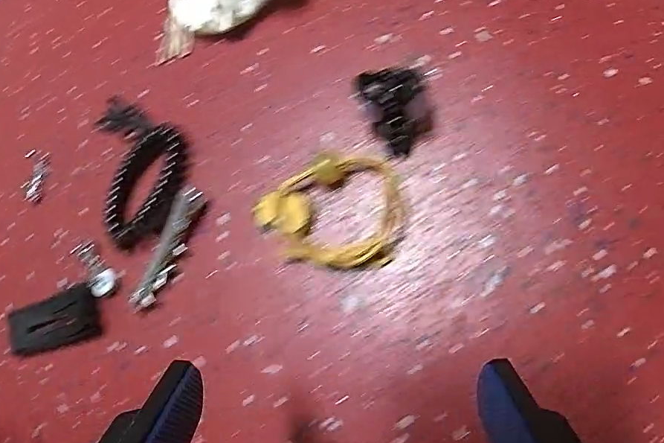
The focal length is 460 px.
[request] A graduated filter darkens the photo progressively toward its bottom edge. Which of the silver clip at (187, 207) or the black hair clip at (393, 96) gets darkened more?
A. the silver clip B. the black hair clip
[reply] A
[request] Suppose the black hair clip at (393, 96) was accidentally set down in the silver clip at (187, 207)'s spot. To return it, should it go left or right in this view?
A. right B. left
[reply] A
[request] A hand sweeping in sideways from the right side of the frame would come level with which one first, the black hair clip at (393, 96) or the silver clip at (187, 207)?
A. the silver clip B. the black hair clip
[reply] B
